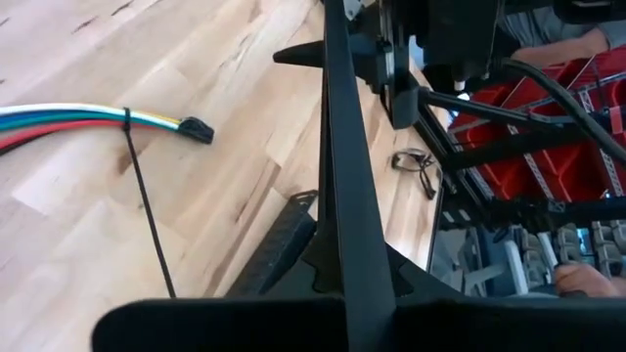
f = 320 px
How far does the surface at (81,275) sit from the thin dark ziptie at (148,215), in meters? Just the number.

0.065

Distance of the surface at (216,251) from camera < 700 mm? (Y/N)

Y

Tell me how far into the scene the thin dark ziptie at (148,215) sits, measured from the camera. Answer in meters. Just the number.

0.281

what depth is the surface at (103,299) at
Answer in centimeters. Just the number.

24.5

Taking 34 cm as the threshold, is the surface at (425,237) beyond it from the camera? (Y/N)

Y

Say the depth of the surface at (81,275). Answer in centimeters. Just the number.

23.8

